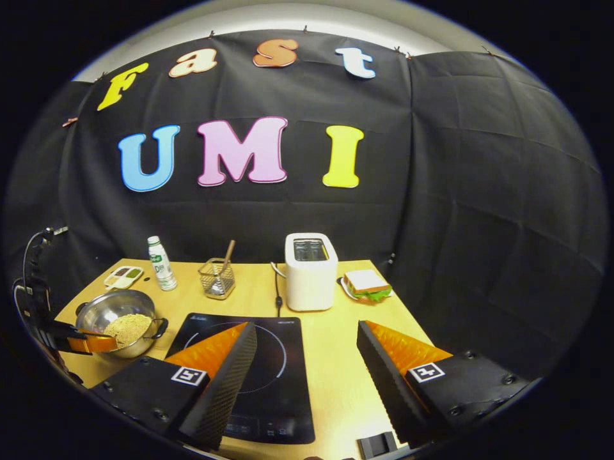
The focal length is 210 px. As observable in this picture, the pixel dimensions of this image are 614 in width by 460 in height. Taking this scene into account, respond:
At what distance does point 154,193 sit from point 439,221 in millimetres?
1362

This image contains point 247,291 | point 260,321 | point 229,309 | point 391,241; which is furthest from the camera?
point 391,241

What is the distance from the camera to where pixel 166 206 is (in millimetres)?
778

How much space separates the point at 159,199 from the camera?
75.8 centimetres

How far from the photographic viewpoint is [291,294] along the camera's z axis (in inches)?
20.02

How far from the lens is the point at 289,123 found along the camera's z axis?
2.595 feet

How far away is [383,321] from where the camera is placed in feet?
1.526

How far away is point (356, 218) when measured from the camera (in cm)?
99.0

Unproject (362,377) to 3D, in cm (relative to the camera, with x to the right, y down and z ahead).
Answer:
(11.3, 33.2, 29.7)

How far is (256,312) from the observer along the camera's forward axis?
1.687 feet

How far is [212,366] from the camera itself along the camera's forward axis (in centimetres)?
7.5

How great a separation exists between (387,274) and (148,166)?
1.446m

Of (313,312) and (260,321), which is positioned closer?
(260,321)

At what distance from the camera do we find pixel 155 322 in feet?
1.113

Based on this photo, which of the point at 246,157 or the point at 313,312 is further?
the point at 246,157

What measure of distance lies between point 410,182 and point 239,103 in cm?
95.9

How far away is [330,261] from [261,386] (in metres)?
0.351

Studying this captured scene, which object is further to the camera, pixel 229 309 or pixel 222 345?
pixel 229 309

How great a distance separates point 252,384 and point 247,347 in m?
0.243

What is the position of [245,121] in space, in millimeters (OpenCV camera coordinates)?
(-261, -536, 748)

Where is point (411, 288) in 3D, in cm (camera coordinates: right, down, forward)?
(59.8, 37.4, 102.7)

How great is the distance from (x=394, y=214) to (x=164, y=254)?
107.1 cm

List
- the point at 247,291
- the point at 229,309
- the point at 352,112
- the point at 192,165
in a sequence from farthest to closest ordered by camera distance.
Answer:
the point at 352,112 → the point at 192,165 → the point at 247,291 → the point at 229,309
